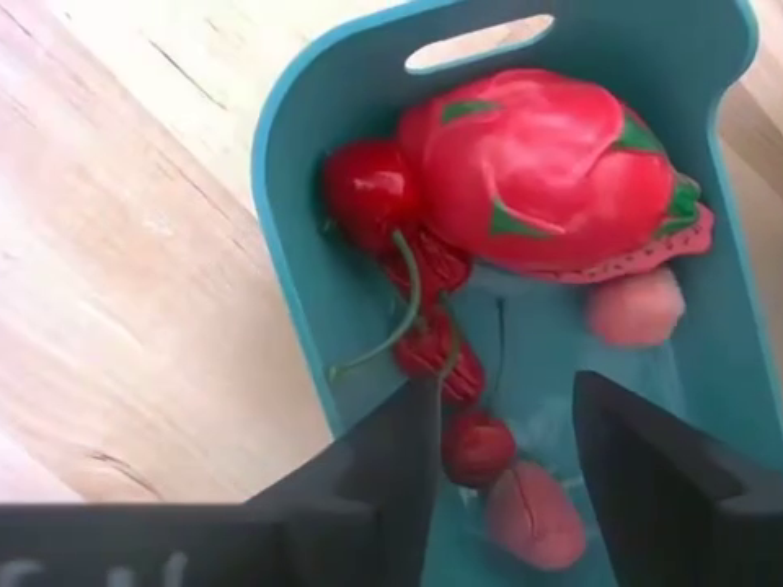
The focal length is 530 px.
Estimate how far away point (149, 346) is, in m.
0.15
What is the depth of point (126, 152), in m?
0.15
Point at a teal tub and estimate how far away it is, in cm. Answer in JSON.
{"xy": [666, 49], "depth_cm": 11.7}
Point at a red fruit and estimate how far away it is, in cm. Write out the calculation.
Pixel: (477, 434)
Edge pixels: (478, 411), (478, 486)
Size in the image = 486 - 411 = 75 px
Physical size ≈ 1.9 cm
Depth = focal length * physical size / size in the image = 530 * 1.9 / 75 = 13.4 cm
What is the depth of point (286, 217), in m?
0.10
